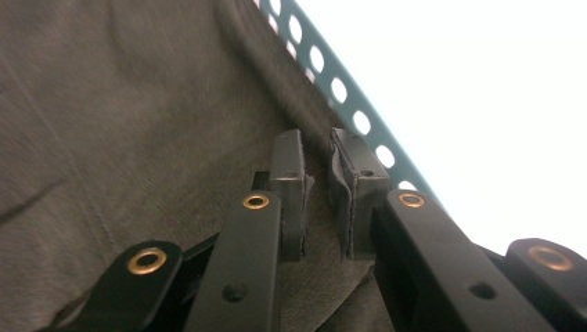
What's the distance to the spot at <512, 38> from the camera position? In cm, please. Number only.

20.9

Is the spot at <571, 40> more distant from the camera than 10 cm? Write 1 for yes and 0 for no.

1

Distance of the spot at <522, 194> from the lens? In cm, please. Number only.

18.7

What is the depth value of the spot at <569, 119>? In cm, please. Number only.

19.9

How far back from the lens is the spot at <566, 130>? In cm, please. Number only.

19.7

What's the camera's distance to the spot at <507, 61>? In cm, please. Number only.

20.5

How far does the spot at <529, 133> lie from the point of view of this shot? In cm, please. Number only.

19.5

